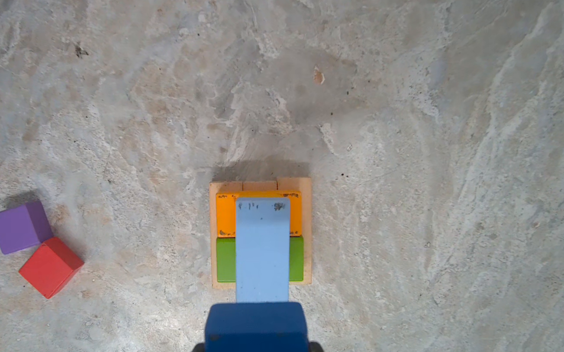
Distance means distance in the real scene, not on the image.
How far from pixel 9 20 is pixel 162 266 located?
0.203m

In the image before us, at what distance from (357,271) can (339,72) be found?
14.4 centimetres

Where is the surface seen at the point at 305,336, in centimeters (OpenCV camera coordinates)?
(0.7, 4.4, 8.3)

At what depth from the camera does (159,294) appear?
0.222 metres

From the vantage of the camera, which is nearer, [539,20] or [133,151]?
[133,151]

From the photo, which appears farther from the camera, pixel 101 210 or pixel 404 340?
pixel 404 340

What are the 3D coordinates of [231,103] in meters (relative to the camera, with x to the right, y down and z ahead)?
(-0.039, -0.050, 0.219)

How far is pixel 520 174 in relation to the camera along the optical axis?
0.790 feet

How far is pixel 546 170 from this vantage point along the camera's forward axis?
0.795 ft

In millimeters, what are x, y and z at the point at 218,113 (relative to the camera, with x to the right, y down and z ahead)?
(-49, -43, 219)

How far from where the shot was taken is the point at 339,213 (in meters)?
0.230

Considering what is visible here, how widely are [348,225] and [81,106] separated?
0.220 metres

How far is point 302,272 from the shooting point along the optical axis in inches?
7.95

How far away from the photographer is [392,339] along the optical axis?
0.240 metres

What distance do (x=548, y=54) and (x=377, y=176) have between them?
0.148 meters

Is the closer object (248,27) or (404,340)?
(248,27)

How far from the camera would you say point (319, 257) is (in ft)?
0.757

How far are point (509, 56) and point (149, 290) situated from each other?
1.053 ft

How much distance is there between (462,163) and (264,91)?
0.160 meters

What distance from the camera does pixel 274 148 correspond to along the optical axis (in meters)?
0.224

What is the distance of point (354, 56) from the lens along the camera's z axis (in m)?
0.225
